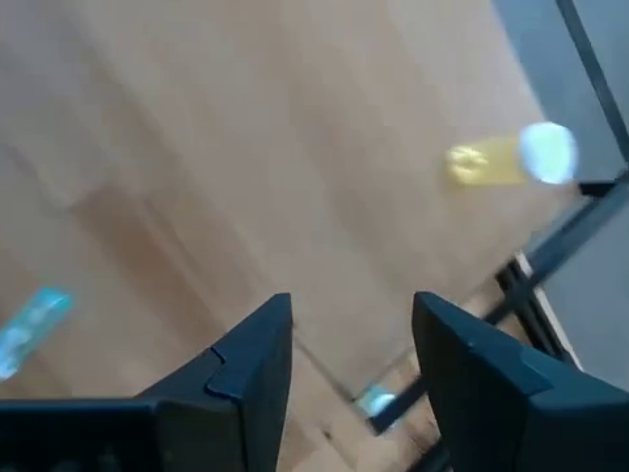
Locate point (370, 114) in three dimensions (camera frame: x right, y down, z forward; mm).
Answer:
(29, -63, 222)

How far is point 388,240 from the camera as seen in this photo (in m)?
0.23

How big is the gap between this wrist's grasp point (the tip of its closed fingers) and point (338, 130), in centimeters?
12.9

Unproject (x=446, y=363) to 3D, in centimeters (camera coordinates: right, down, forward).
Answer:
(2.6, 2.6, 8.5)

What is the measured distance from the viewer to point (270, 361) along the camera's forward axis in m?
0.07

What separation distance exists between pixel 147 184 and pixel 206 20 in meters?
0.16

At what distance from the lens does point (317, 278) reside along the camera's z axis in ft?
0.71

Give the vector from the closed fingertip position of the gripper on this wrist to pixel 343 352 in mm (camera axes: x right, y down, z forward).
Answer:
(4, 43, 116)

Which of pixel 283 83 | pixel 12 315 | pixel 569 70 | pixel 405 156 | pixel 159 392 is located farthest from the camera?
pixel 569 70

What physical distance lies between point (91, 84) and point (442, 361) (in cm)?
32.0

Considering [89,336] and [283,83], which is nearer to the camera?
[283,83]

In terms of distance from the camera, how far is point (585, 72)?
1188 mm

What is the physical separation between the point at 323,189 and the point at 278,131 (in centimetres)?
3.6

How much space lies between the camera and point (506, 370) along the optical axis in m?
0.07

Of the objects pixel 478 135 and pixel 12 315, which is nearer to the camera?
pixel 478 135

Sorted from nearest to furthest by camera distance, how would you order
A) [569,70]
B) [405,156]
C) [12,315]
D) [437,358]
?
[437,358] → [405,156] → [12,315] → [569,70]

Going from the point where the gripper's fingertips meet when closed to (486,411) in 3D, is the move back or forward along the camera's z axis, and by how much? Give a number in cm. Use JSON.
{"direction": "back", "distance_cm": 4.0}

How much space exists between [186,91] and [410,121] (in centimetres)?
18.8

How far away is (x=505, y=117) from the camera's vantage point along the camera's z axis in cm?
25.0

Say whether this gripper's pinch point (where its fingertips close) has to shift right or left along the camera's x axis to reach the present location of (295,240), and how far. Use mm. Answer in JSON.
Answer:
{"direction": "left", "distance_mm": 21}

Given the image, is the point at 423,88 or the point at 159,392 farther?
the point at 423,88

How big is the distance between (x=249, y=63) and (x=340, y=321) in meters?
0.14

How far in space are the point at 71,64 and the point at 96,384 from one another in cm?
23.5

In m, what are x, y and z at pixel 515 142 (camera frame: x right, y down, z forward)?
(0.095, -0.044, 0.199)

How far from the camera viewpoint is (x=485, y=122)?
24.5 centimetres

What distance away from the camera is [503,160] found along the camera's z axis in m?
0.21

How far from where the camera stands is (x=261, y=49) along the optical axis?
20.1cm
